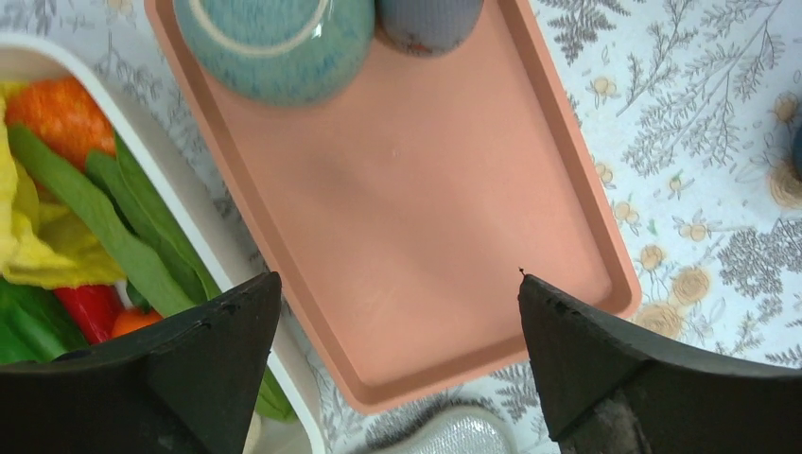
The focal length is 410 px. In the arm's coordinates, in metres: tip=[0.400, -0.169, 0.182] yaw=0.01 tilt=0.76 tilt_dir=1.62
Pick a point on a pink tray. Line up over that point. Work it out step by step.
Pink tray: pixel (567, 189)
Spot straight below the gripper: (408, 232)
Gap right in the picture ≈ 0.114 m
Gap up in the picture ≈ 0.032 m
Picture right, in the arm's axes = (cos(yaw), sin(yaw)) = (cos(0.01), sin(0.01)) = (1.000, 0.010)
Picture up, in the arm's axes = (-sin(yaw), cos(yaw)) = (-0.010, 1.000)
Move = gap right × picture right + gap up × picture up = 0.114 × (1.000, 0.010) + 0.032 × (-0.010, 1.000) = (0.114, 0.033) m
Goal = tip + move = (0.400, -0.169) + (0.114, 0.033) = (0.514, -0.136) m
Length of the move = √(0.114² + 0.033²) = 0.119 m
Lined up before the move (within 0.02 m)? 0.119 ≥ 0.02, so no
